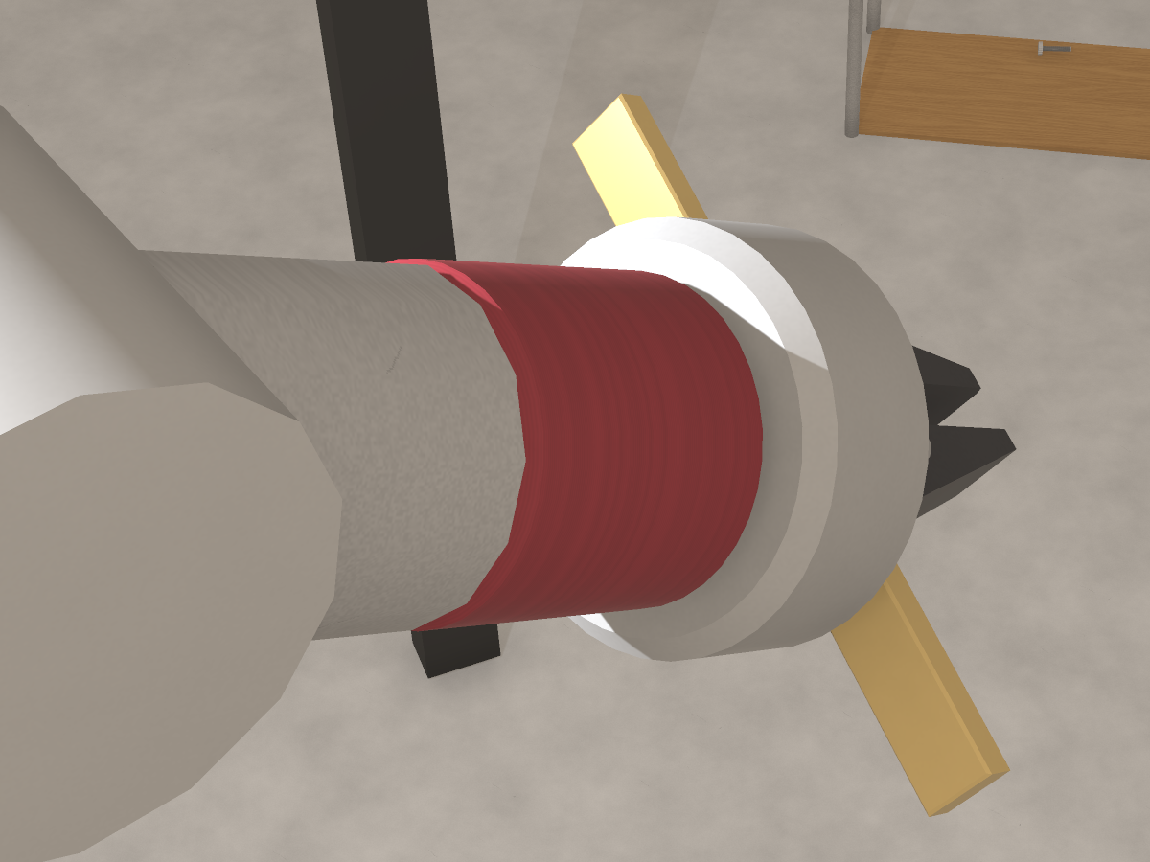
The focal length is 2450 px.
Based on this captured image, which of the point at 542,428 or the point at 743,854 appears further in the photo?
the point at 743,854

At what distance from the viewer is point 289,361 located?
285 millimetres

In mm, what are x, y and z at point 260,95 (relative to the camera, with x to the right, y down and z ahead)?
(-294, -313, 2290)

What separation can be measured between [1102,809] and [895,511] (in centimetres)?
136.8

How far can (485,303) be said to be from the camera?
0.318 m

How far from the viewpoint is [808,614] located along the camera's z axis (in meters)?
0.361

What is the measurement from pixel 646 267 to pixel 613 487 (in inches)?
2.04

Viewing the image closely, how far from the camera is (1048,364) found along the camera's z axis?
198.0 cm

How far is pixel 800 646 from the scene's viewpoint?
178.4 centimetres

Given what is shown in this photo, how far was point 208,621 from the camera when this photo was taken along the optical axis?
26.5cm

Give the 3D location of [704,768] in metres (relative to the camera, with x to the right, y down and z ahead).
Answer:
(0.090, 0.235, 1.710)

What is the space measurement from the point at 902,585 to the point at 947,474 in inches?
1.18

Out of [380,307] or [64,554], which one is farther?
[380,307]

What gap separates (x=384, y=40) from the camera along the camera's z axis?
139.1cm

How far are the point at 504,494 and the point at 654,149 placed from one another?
11.0 centimetres

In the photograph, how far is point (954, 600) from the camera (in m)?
1.808

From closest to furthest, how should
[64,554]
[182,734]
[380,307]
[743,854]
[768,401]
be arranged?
[64,554] → [182,734] → [380,307] → [768,401] → [743,854]

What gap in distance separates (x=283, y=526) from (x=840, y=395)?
0.109 metres

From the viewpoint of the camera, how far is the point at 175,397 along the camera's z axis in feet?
0.798

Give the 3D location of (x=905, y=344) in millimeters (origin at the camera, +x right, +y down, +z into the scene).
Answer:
(49, -13, 363)

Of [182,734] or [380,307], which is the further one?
[380,307]

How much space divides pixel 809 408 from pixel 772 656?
1447mm

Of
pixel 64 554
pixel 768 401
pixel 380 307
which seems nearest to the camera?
pixel 64 554
